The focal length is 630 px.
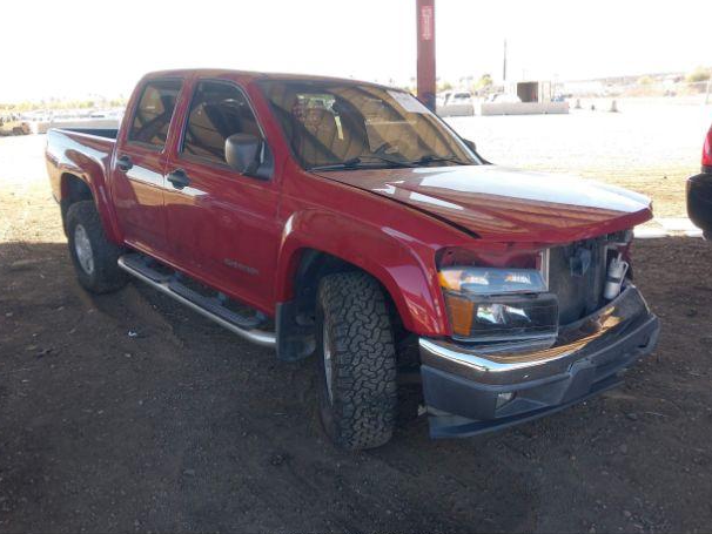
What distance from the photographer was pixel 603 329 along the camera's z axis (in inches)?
110

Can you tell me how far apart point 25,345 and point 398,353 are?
2.81 meters

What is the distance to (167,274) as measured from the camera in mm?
5222

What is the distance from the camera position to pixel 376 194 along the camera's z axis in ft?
9.26

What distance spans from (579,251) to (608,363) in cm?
51

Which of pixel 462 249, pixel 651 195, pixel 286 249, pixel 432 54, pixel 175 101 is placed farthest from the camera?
pixel 432 54

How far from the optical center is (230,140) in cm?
316

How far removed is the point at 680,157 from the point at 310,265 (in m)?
13.0

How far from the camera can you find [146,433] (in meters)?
3.24

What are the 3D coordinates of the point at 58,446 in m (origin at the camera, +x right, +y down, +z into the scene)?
(-1.48, 0.89, 3.13)

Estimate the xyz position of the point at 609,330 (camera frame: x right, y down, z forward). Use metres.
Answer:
(1.13, 0.28, 2.79)

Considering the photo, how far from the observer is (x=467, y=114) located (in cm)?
3623

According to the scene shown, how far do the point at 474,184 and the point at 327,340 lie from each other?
3.50ft

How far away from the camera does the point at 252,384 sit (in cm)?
376

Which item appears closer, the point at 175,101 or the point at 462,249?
the point at 462,249

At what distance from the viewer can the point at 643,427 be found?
319cm

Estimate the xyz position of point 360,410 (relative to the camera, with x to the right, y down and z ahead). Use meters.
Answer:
(0.02, 0.64, 2.82)

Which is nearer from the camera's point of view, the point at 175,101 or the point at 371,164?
the point at 371,164

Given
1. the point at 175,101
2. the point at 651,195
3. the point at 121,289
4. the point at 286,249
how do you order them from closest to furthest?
the point at 286,249 < the point at 175,101 < the point at 121,289 < the point at 651,195

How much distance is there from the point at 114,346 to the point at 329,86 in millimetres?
2291

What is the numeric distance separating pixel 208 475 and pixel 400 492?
2.89 feet

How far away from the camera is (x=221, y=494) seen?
2749 millimetres

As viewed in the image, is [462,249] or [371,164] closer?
[462,249]
